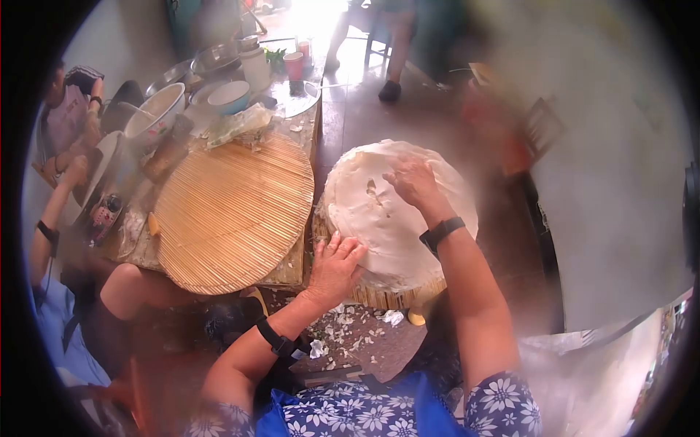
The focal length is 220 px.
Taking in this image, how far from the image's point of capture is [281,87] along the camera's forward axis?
63.0 cm

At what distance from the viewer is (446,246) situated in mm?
334

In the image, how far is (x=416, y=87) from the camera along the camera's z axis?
148.2 cm

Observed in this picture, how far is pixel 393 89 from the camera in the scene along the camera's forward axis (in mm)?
1349

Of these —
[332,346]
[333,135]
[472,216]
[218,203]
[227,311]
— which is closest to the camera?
[227,311]

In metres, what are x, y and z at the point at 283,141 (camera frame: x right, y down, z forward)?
(-0.189, -0.186, 0.502)

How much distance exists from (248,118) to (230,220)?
26.4 centimetres

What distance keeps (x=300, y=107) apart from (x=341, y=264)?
46.5 centimetres

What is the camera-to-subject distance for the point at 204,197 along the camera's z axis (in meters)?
0.418

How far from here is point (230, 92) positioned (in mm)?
499

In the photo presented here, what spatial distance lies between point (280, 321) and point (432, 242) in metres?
0.294

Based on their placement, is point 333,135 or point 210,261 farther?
point 333,135

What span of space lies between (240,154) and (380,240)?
15.59 inches

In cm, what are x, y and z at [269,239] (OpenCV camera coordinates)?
(-17.1, 4.2, 39.2)

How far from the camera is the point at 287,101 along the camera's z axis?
23.40 inches

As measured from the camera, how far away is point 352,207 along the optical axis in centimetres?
47.8

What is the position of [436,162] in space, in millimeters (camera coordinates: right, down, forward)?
(194, -142, 542)

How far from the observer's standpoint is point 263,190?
1.446 ft

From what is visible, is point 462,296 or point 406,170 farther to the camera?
point 406,170

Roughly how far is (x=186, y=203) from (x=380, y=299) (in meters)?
0.542

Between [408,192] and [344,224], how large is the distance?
0.149 m

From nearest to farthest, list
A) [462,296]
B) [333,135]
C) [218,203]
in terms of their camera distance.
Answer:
1. [462,296]
2. [218,203]
3. [333,135]

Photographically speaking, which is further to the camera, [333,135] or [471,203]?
[333,135]
